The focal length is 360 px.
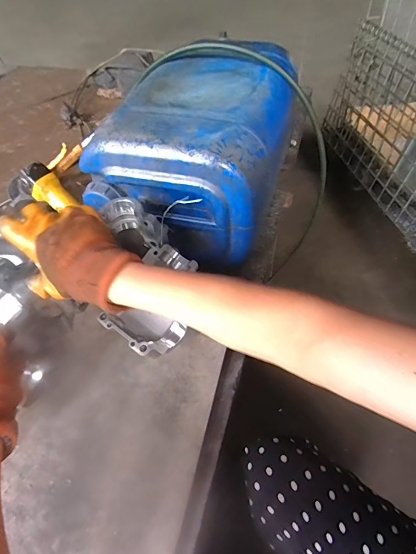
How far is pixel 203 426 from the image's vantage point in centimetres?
45.4

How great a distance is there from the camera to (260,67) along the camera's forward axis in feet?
2.09

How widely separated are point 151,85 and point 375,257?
96.2 cm

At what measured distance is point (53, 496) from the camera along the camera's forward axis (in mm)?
409

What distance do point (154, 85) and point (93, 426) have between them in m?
0.54

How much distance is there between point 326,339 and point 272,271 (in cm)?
96.0

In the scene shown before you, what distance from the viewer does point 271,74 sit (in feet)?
2.04

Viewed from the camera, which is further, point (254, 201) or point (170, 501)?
point (254, 201)

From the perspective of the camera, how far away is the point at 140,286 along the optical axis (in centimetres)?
37.1

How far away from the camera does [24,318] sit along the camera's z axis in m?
0.41

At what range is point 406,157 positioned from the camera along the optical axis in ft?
3.43

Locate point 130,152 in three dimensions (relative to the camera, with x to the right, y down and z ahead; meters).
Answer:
(-0.107, -0.173, 0.495)

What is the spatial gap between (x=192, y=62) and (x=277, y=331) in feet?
1.88

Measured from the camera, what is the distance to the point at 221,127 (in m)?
0.50

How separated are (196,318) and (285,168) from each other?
1.937 ft

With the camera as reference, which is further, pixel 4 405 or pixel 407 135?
pixel 407 135

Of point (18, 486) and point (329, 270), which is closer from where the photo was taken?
point (18, 486)

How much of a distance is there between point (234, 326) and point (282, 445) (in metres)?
0.19

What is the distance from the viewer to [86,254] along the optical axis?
0.38 m

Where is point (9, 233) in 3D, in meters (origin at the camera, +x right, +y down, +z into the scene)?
(-0.210, -0.046, 0.380)

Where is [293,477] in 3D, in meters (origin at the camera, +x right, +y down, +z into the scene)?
(0.098, 0.230, 0.412)

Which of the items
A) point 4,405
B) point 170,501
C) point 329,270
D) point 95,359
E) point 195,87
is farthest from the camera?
point 329,270

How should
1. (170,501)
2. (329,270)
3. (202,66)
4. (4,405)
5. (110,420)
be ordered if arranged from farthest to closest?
(329,270) > (202,66) > (110,420) > (170,501) > (4,405)
